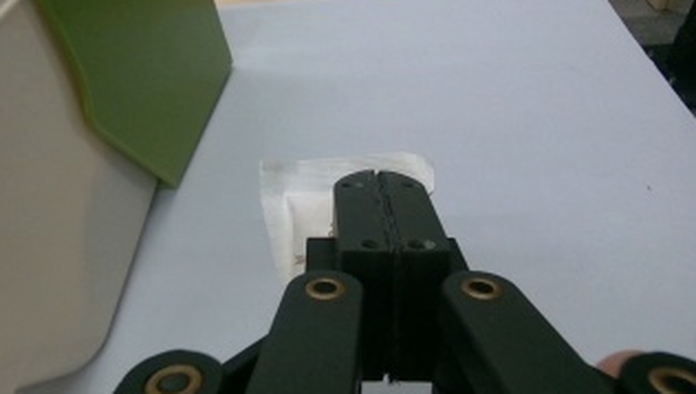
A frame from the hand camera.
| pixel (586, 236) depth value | 7.9 in |
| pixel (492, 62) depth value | 11.6 in |
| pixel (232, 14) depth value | 15.1 in |
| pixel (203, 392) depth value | 2.2 in |
